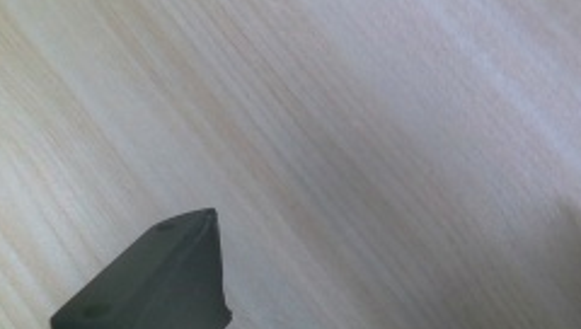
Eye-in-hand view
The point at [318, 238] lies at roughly 12.8 centimeters from the camera.
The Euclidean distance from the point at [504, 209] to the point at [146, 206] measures 8.9 centimeters.
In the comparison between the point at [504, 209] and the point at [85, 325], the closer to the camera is the point at [85, 325].
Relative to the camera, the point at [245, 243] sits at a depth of 13.3 centimeters.
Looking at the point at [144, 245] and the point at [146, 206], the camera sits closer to the point at [144, 245].
